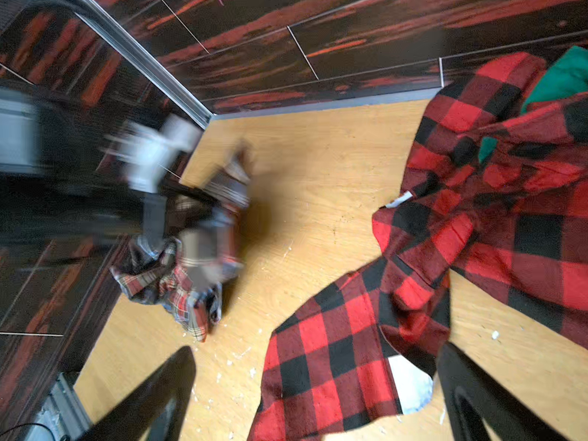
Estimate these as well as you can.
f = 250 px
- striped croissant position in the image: not in frame
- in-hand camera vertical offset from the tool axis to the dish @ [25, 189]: not visible
